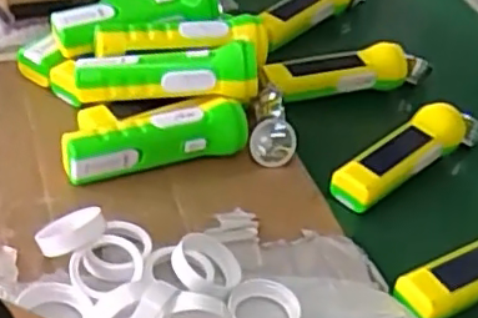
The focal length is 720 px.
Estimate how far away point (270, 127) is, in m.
0.655
